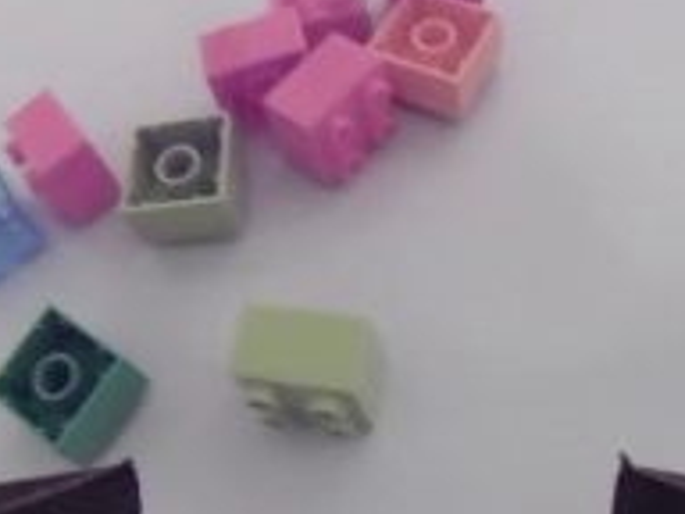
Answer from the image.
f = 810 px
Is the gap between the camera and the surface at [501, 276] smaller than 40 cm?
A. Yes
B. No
A
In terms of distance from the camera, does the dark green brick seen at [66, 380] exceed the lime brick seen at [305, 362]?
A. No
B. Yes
B
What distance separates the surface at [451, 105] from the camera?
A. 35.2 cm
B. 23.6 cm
B
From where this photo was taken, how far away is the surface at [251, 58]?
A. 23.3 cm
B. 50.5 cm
A
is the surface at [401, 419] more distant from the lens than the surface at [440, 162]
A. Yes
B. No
B
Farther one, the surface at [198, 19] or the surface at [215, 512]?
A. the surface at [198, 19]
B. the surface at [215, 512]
A
